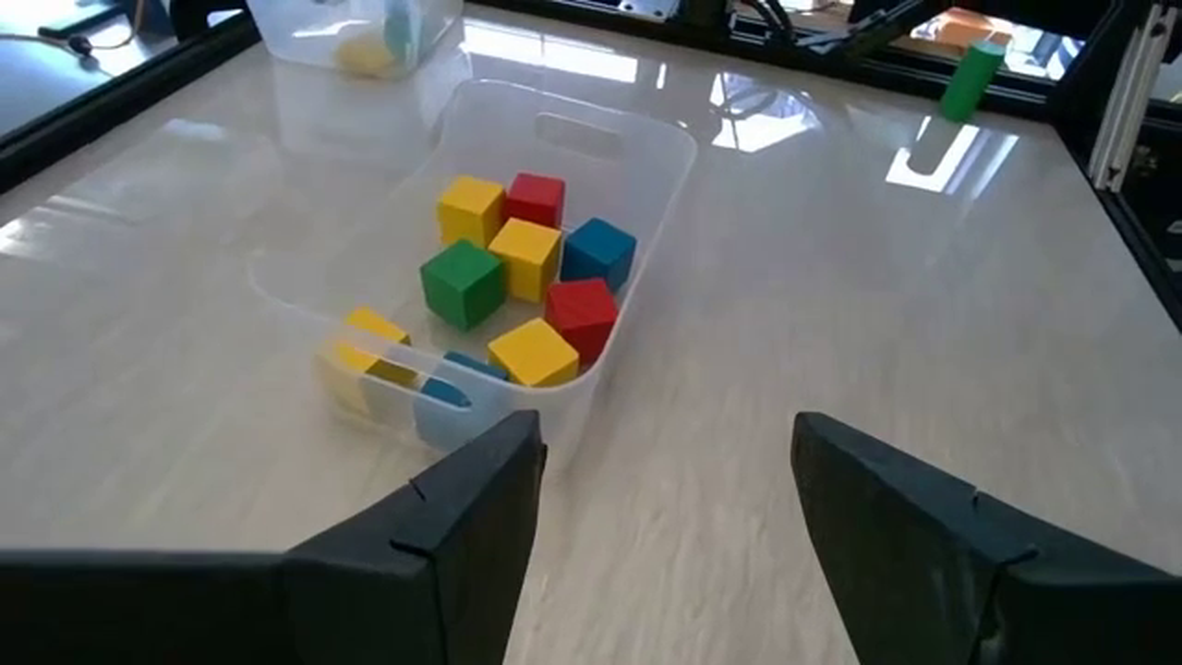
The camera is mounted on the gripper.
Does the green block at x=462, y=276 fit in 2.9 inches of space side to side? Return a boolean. true
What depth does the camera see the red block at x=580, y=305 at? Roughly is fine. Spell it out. eleven inches
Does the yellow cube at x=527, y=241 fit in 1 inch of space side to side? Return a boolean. false
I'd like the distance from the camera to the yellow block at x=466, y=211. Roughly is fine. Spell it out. thirteen inches
